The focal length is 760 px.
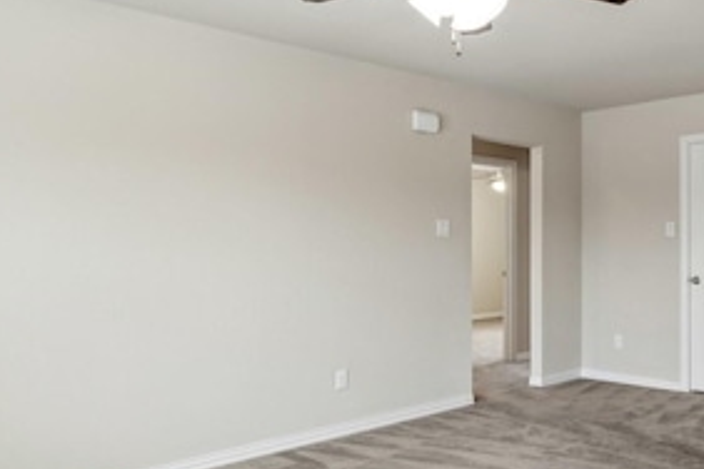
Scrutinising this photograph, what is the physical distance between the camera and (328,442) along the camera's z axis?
15.0 ft

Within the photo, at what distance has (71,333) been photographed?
3821 mm

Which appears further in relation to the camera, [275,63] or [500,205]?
[500,205]

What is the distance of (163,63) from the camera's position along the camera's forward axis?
4.09 m

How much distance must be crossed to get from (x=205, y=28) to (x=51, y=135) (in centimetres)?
99

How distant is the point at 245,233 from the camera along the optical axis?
437 centimetres

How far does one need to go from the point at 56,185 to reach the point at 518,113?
11.2 ft

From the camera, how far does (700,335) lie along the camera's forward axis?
218 inches

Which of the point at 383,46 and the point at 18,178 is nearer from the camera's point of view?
the point at 18,178

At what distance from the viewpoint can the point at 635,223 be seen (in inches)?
237

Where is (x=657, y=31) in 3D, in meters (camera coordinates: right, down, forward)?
(1.69, -1.13, 3.94)

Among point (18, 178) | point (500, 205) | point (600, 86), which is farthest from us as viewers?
point (500, 205)

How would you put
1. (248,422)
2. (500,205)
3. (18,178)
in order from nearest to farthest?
1. (18,178)
2. (248,422)
3. (500,205)

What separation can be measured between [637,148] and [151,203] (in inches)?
154

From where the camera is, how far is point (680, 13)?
11.9 feet

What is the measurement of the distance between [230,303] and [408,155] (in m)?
1.58

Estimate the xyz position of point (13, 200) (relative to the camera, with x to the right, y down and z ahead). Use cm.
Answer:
(-145, -15, 367)

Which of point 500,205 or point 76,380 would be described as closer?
point 76,380

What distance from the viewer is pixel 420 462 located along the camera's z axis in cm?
405

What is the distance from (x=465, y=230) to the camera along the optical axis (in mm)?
5414

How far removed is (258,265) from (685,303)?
3376 millimetres

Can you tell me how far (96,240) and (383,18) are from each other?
1777mm

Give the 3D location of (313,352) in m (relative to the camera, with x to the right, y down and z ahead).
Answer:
(-0.20, 0.71, 4.63)
